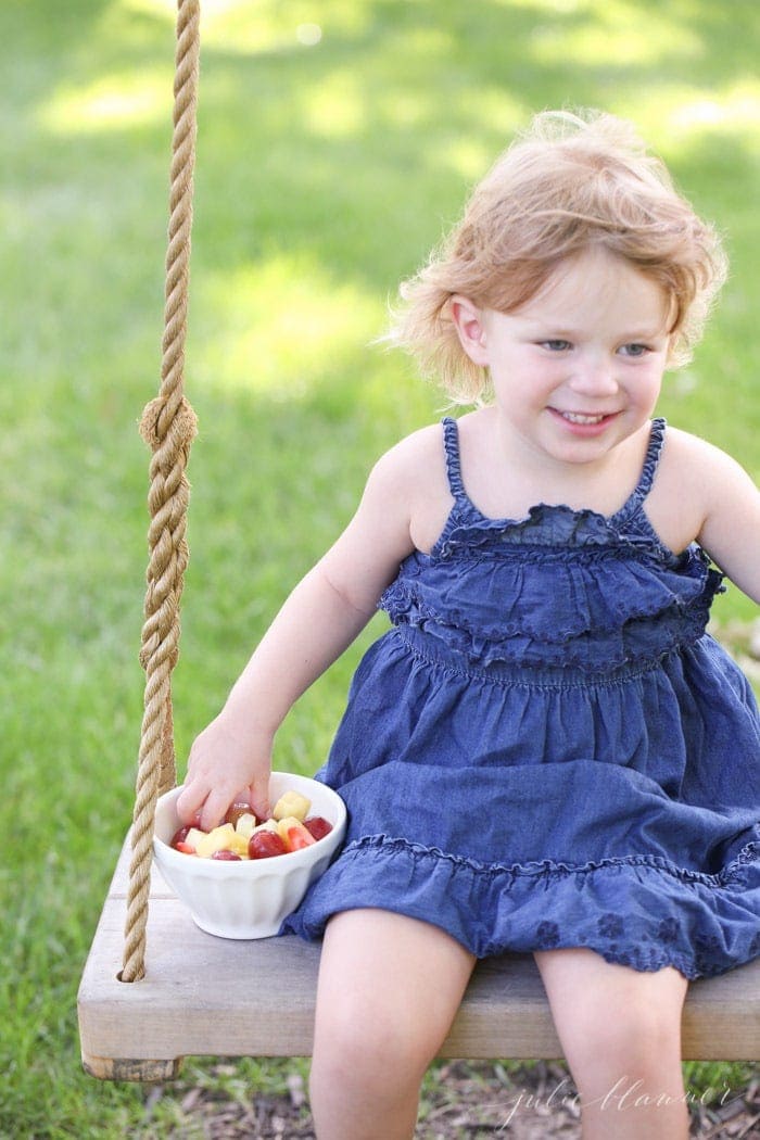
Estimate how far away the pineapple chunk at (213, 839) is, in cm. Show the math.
Endpoints: (195, 852), (236, 834)
True span ≈ 2.6 cm
Span in the image = √((236 − 195)² + (852 − 834)²) = 45 px
Focal length ≈ 4200 px
Depth = focal length × true span / span in the image = 4200 × 2.6 / 45 = 242.7 cm
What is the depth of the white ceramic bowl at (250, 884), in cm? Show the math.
Endpoints: (154, 838), (343, 838)
True span ≈ 11.0 cm
Span in the image = 343 − 154 = 189 px
Depth = focal length × true span / span in the image = 4200 × 11.0 / 189 = 244.4 cm
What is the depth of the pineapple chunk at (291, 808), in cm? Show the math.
Endpoints: (273, 807), (310, 807)
True span ≈ 2.2 cm
Span in the image = 310 − 273 = 37 px
Depth = focal length × true span / span in the image = 4200 × 2.2 / 37 = 249.7 cm
